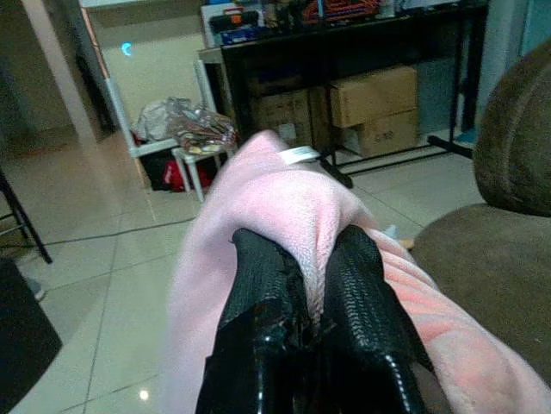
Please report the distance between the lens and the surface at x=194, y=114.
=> Around 154cm
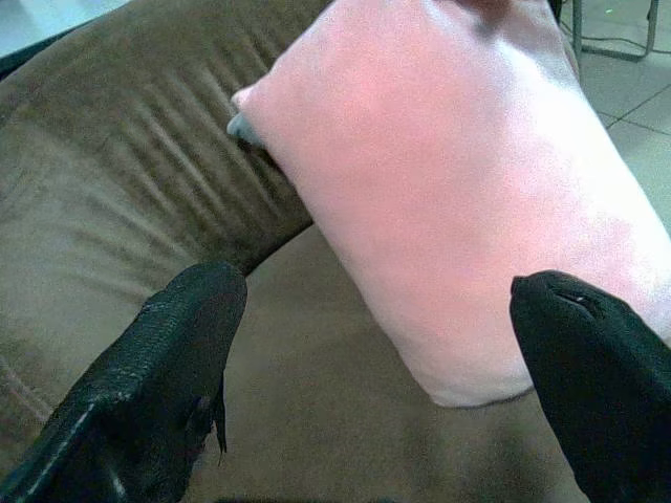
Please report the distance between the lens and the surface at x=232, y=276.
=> Around 9cm
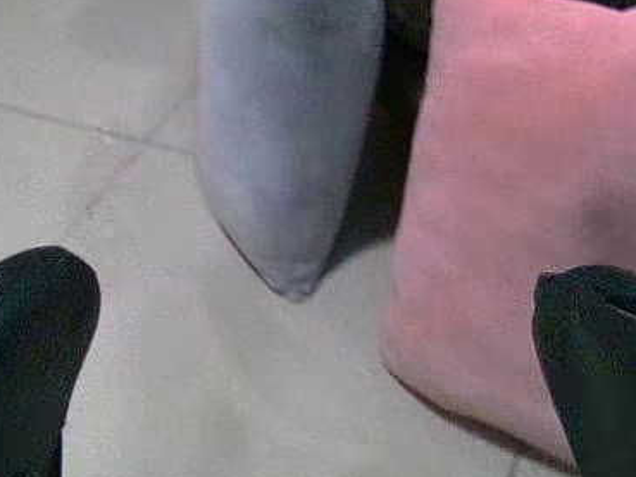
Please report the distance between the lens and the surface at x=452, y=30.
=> Around 50cm
